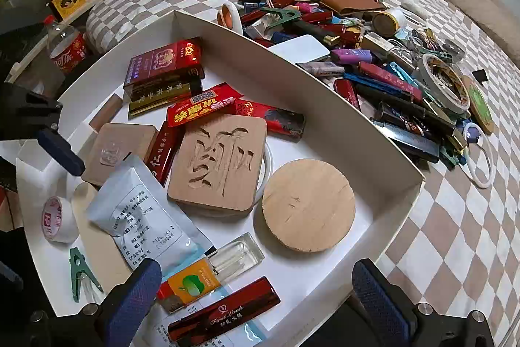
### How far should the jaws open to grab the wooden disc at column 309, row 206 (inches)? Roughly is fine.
Roughly 3 inches

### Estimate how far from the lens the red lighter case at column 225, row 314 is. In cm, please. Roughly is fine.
Roughly 14 centimetres

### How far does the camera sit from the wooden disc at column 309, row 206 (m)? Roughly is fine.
Roughly 0.15 metres

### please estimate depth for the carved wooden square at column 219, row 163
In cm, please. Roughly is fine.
Roughly 16 centimetres

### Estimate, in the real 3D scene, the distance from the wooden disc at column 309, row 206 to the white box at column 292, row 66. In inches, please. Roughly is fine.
Roughly 4 inches

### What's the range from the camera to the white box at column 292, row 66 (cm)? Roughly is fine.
Roughly 15 centimetres

